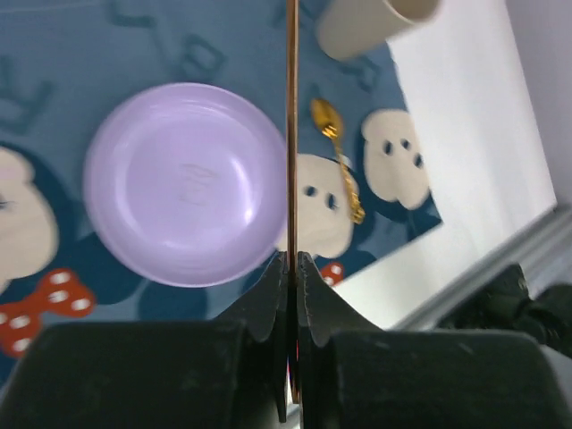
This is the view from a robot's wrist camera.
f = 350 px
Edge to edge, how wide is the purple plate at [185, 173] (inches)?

7.7 in

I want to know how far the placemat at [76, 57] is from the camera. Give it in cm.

31.8 cm

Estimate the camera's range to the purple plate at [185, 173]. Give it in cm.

35.8 cm

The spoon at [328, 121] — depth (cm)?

43.1 cm

